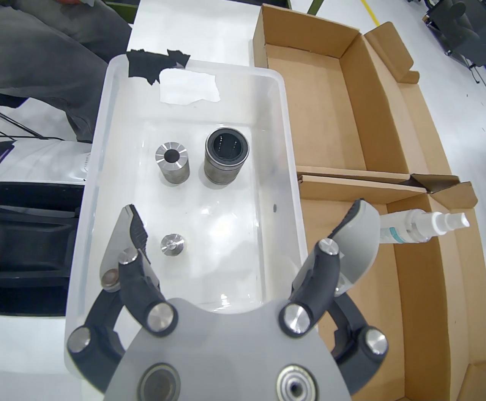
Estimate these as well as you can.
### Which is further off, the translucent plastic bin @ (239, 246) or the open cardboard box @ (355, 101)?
the open cardboard box

